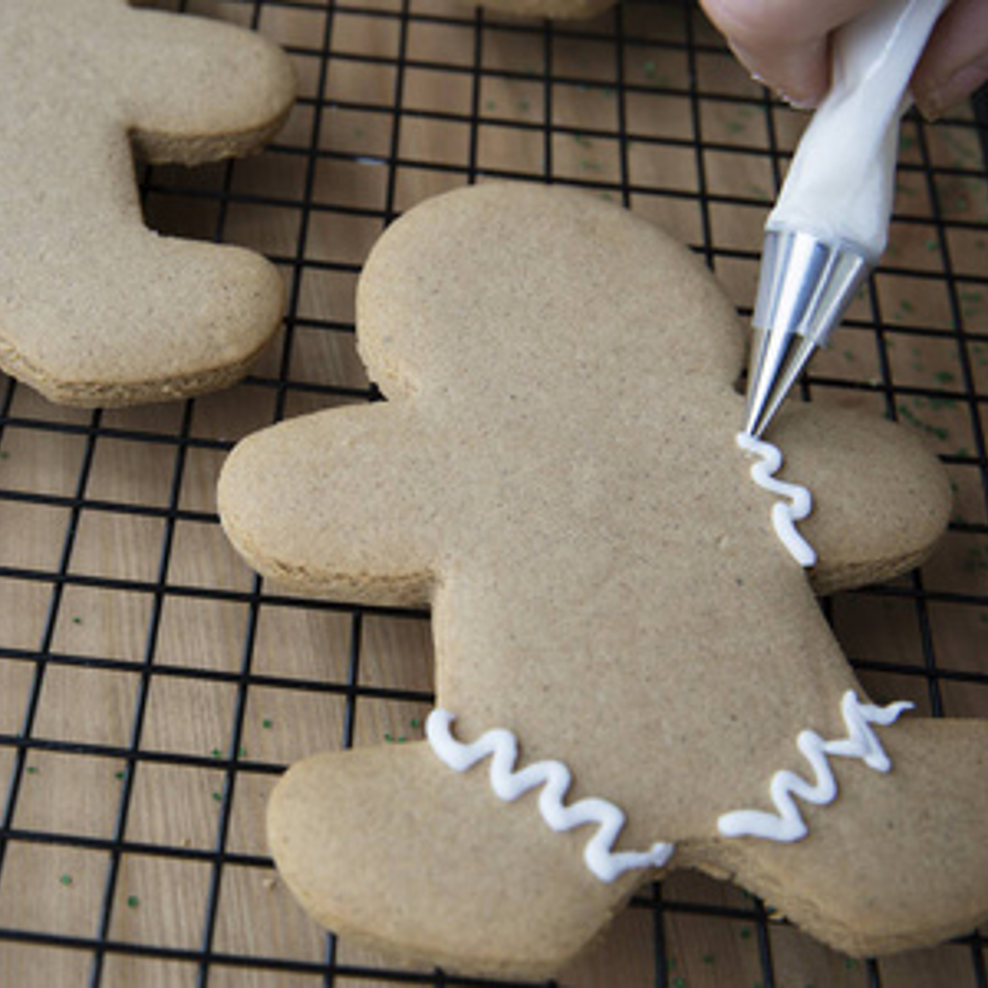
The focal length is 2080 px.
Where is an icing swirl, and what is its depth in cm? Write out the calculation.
Position in the image: (548, 795)
Edge pixels: (429, 716), (660, 864)
Size in pixels = sqrt((660 - 429)^2 + (864 - 716)^2) = 274 px
Physical size ≈ 4.0 cm
Distance = focal length * physical size / size in pixels = 2080 * 4.0 / 274 = 30.4 cm
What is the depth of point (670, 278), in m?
0.35
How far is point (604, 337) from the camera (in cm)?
34.6
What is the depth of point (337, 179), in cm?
39.9
